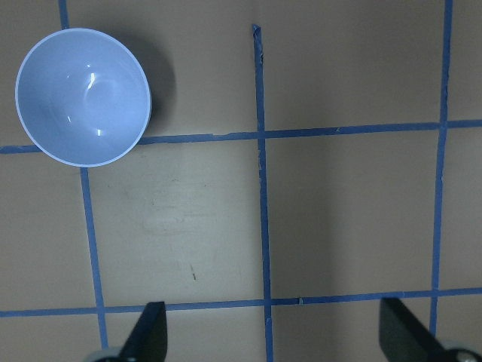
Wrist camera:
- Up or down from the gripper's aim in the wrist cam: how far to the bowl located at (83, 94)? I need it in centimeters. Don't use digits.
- fourteen centimetres up
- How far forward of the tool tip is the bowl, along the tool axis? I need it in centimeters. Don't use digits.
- thirty centimetres
